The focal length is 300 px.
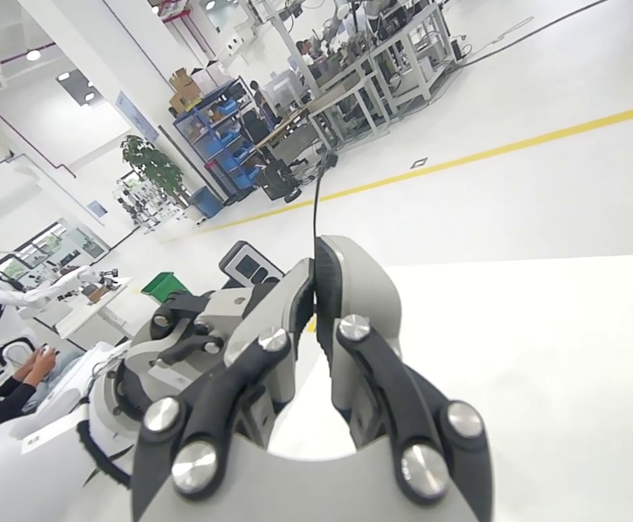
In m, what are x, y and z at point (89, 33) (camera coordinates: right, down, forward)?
(-2.974, -2.981, 3.840)

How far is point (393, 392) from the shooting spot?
7.1 cm

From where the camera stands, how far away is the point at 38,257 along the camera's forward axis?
5495 mm

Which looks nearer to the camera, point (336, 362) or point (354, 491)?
point (354, 491)

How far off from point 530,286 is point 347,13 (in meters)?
3.568

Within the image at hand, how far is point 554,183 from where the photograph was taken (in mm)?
1528

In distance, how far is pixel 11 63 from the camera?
5.235 meters

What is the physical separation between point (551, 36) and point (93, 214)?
7.786 meters

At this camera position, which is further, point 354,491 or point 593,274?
point 593,274

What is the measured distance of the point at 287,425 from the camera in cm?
46.0

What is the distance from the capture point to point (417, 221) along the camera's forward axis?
6.298 feet

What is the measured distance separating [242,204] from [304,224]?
226.9 cm

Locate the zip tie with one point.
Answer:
(316, 212)

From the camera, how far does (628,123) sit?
154.3 centimetres

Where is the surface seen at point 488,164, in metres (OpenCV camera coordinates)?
(1.117, -0.626, 1.949)

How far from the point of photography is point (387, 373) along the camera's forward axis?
76 mm

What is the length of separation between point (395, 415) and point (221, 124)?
5068 millimetres

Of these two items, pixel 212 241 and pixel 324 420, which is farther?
pixel 212 241
